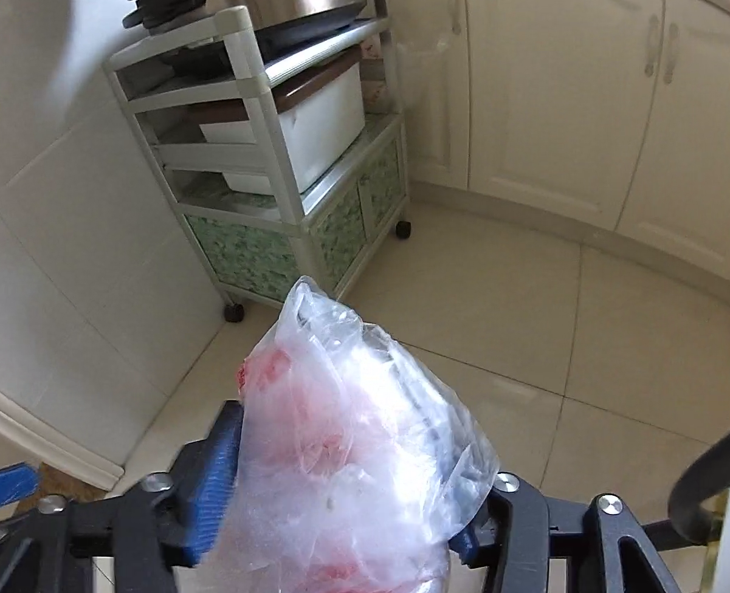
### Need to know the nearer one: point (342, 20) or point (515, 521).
Point (515, 521).

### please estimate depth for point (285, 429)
Roughly 9.5 cm.

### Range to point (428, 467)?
Roughly 8.4 cm.

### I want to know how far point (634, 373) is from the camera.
Roughly 62.9 cm.

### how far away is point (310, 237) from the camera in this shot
Roughly 53.8 cm.

